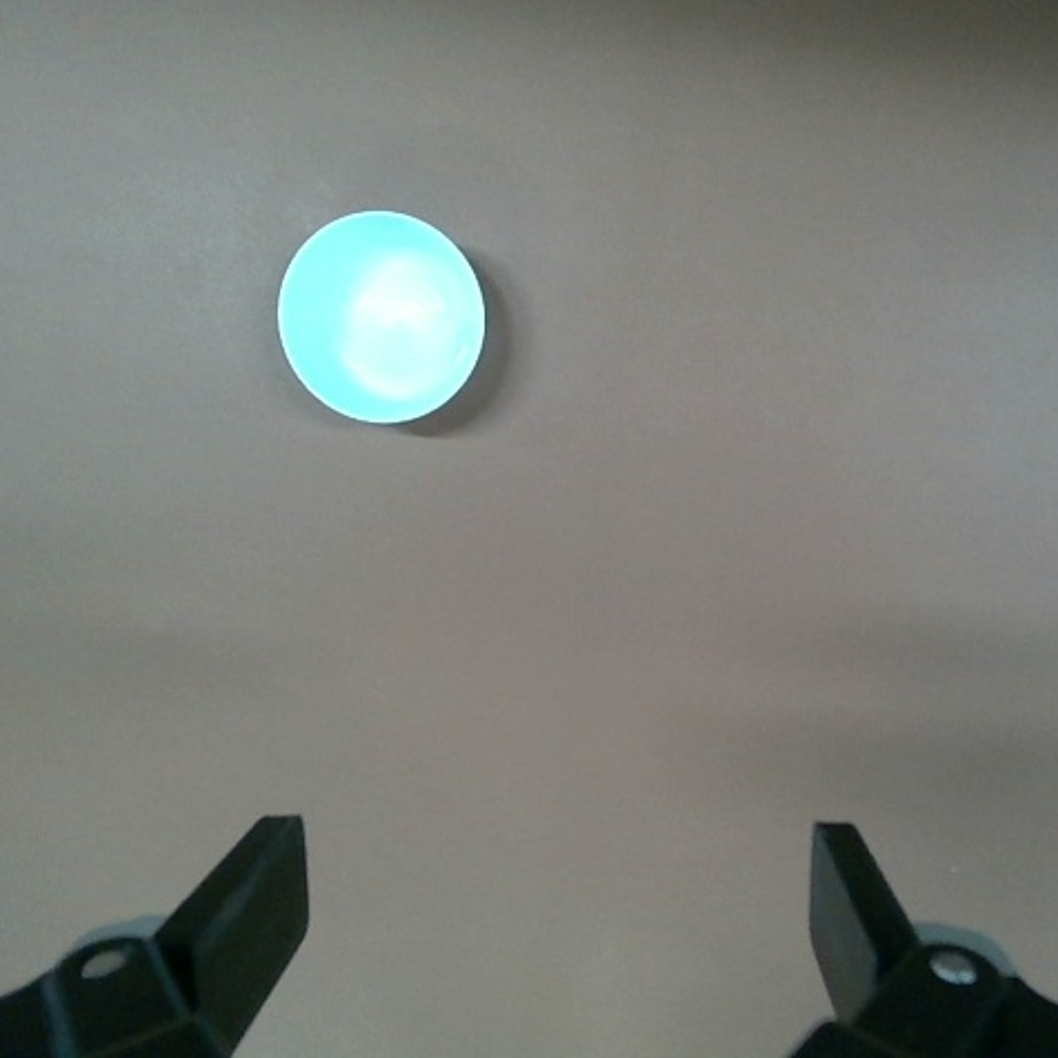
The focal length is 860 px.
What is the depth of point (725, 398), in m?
0.541
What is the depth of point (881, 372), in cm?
53.7
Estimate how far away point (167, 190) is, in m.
0.529
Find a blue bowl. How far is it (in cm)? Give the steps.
Position in the image: (378, 301)
Edge pixels: (381, 212), (381, 421)
Size in pixels = 421 - 212 = 209 px
Physical size ≈ 12.1 cm
Depth = focal length * physical size / size in pixels = 860 * 12.1 / 209 = 49.8 cm
